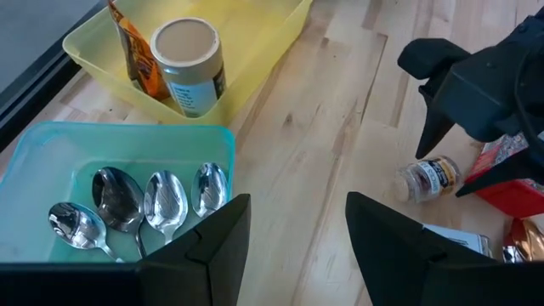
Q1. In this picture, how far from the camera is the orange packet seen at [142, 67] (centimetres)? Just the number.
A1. 27.9

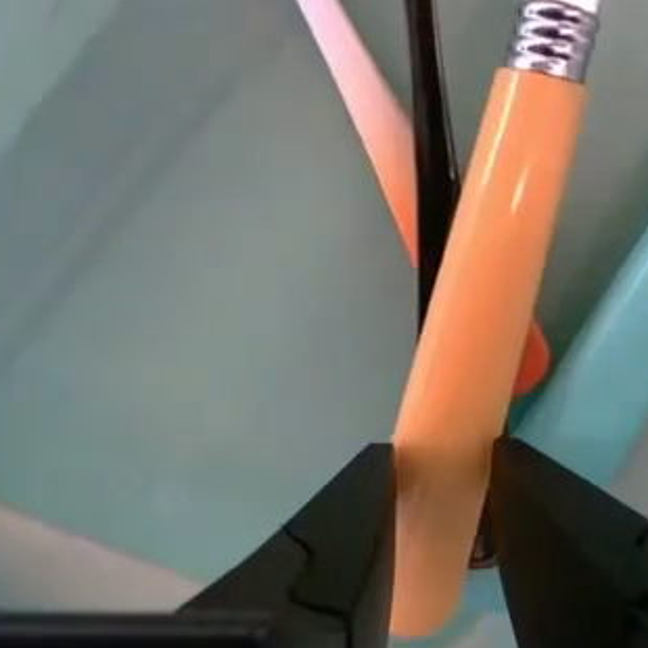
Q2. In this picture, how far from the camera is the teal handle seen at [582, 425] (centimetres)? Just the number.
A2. 11.3

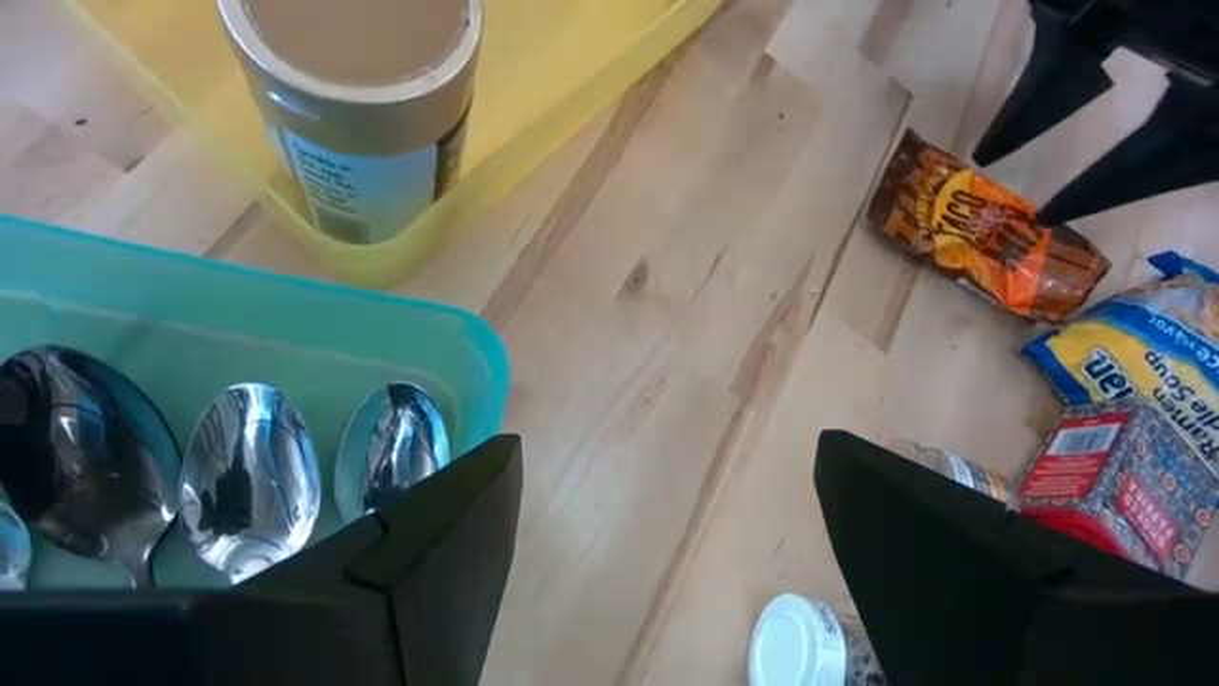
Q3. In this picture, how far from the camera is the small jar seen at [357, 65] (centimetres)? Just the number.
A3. 13.9

